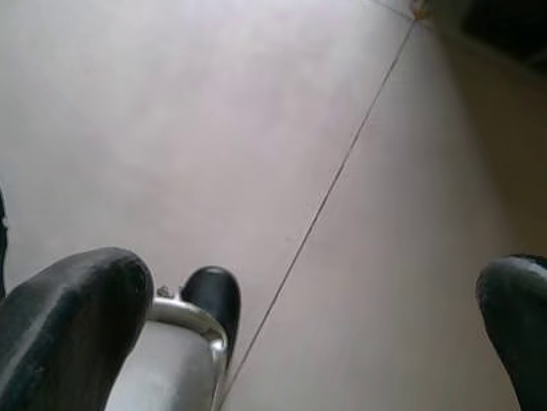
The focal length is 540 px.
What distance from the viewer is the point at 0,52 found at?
648 mm

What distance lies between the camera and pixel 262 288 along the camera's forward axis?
654 mm

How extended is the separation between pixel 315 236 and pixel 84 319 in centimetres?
58.3

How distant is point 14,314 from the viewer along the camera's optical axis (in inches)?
2.70

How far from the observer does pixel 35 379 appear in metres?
0.060

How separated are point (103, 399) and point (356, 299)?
0.585 m

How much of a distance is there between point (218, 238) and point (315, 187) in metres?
0.132

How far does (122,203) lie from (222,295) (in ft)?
0.541

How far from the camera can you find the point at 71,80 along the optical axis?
647mm

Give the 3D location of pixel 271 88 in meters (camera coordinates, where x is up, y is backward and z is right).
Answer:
(0.139, -0.647, -0.002)

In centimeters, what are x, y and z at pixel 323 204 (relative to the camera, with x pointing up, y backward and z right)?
(0.1, -65.2, 6.0)

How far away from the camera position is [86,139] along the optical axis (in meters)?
0.649

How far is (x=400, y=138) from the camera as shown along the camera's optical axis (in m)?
0.650

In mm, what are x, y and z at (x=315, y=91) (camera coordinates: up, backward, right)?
(136, -648, 50)

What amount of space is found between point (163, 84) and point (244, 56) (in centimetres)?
10.3

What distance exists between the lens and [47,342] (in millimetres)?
65

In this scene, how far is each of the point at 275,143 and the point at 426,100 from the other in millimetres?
187

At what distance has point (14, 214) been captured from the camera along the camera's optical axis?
65.6 centimetres
